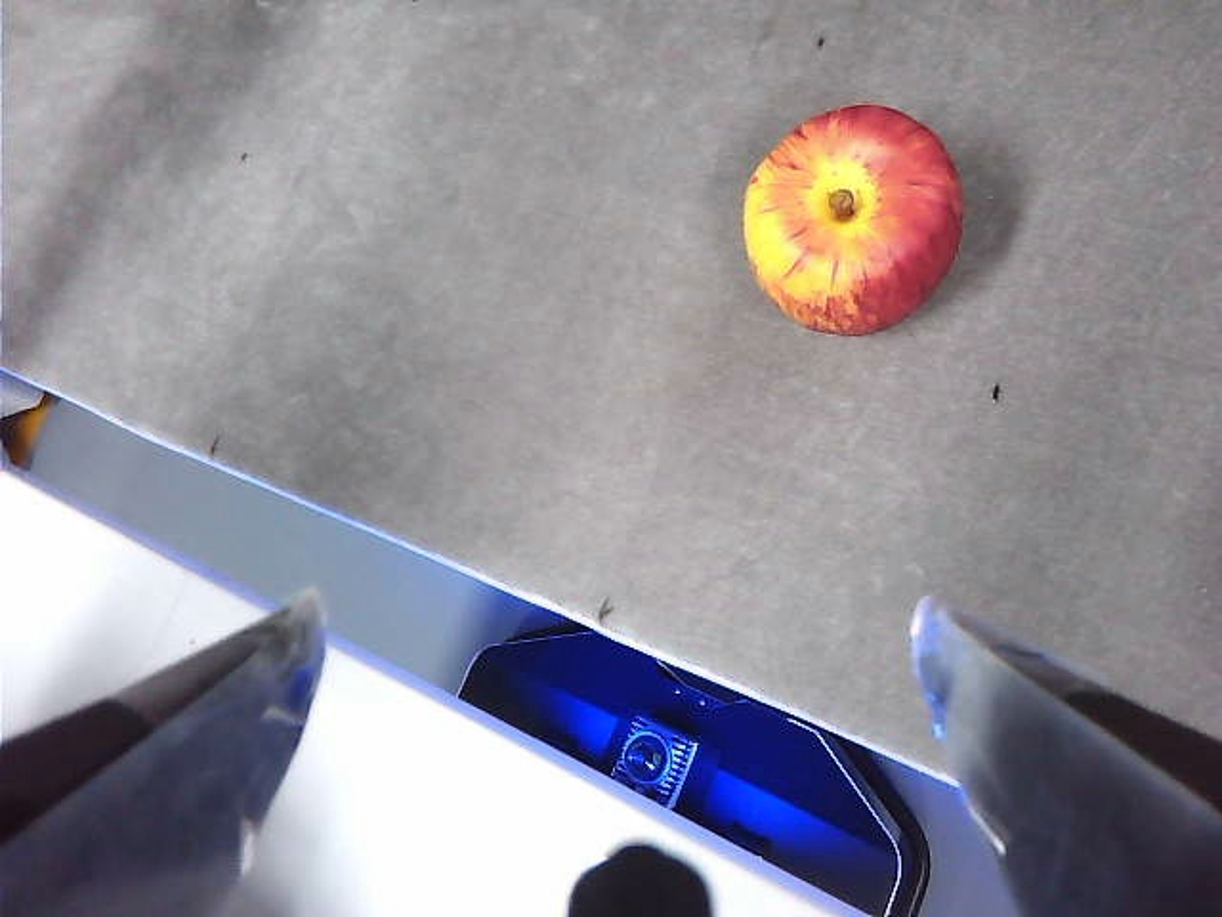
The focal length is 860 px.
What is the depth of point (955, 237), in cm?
27.3
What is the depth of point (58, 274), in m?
0.488
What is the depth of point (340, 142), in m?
0.436
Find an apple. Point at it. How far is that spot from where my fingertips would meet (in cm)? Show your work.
Where the fingertips would meet: pixel (625, 621), depth ≈ 13.4 cm
Apple: pixel (854, 201), depth ≈ 27.2 cm
Ahead = object depth - fingertip depth = 27.2 - 13.4 = 13.8 cm
Right of the fingertips ≈ 7.2 cm
Down from the fingertips ≈ -10.6 cm
Distance = √(ahead² + right² + down²) = √(13.8² + 7.2² + (-10.6)²) = 18.8 cm
